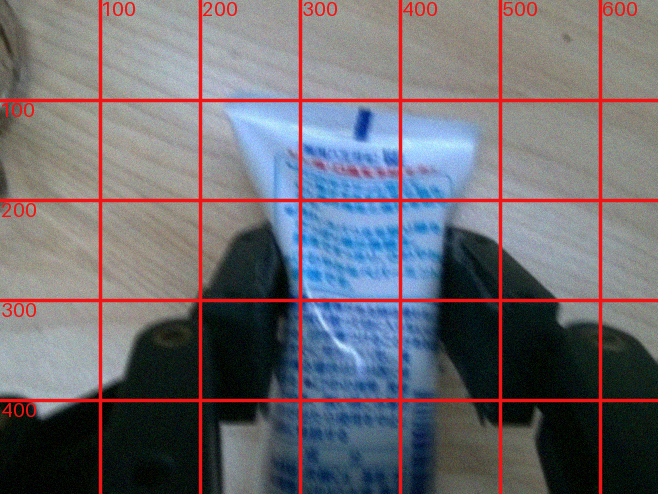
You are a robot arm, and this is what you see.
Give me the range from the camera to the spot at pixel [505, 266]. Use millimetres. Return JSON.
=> {"result_mm": 80}
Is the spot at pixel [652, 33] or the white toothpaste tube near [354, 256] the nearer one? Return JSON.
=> {"result": "white toothpaste tube near [354, 256]"}
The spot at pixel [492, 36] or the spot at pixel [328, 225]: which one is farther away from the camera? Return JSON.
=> {"result": "spot at pixel [492, 36]"}
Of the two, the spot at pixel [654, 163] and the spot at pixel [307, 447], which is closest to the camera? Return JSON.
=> {"result": "spot at pixel [307, 447]"}
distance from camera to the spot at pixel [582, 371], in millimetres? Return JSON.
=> {"result_mm": 61}
